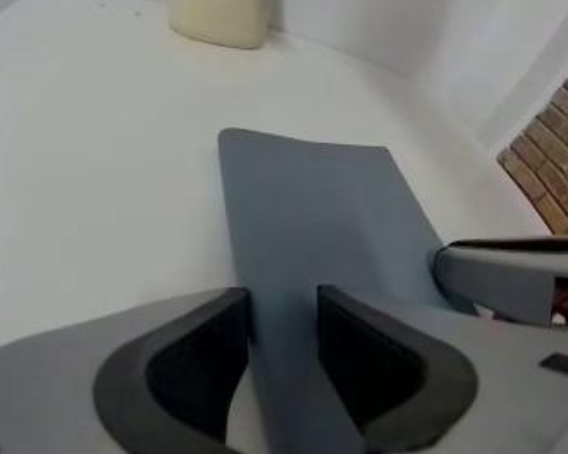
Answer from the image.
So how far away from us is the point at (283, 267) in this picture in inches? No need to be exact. 5
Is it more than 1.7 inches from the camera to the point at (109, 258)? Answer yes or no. Yes.
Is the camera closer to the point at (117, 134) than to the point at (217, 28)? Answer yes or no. Yes.
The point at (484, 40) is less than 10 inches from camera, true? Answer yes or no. No.
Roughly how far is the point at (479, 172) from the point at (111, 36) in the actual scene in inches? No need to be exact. 21
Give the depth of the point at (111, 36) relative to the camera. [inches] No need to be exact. 7
